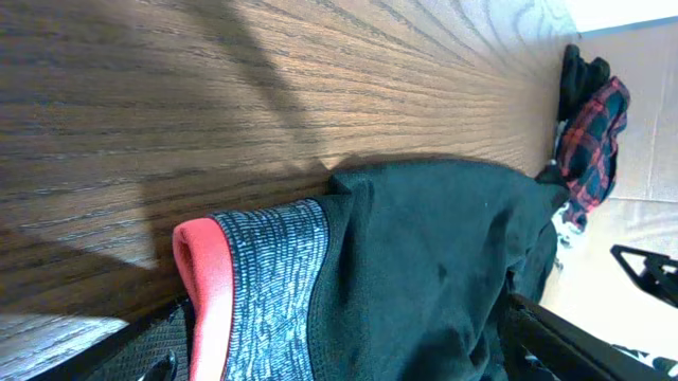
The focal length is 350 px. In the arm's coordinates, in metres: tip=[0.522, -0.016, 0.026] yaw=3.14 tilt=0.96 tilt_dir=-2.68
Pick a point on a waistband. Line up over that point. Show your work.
Waistband: pixel (269, 286)
Going straight down, the gripper lands at: (297, 298)
Error right in the image ≈ -0.011 m
Error up in the image ≈ 0.007 m
Image right, in the arm's axes = (cos(yaw), sin(yaw)) = (cos(3.14), sin(3.14)) = (-1.000, 0.002)
Image up, in the arm's axes = (-sin(yaw), cos(yaw)) = (-0.002, -1.000)
Move = error right × image right + error up × image up = -0.011 × (-1.000, 0.002) + 0.007 × (-0.002, -1.000) = (0.011, -0.007) m
Target = tip + move = (0.522, -0.016) + (0.011, -0.007) = (0.533, -0.023) m
Distance to move = √(0.011² + (-0.007)²) = 0.013 m
Lined up before moving (within 0.02 m)? 0.013 < 0.02, so yes
